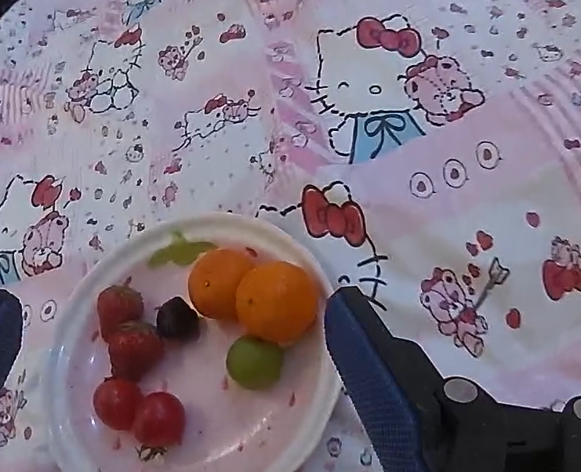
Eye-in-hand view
When you look at this picture and think about how far things are from the camera, which would you say is nearer, point (254, 437) or point (212, 191)?
Answer: Point (254, 437)
When you look at this picture and think about how far things are from the camera, which would you say is nearer, the plate seen at (303, 439) or point (103, 67)?
Answer: The plate seen at (303, 439)
When you look at this picture and think about how far things are from the camera, which would you say is nearer, point (345, 443) or point (222, 182)?
Answer: Point (345, 443)
What is the depth value of point (523, 49)?
Answer: 28.6 centimetres
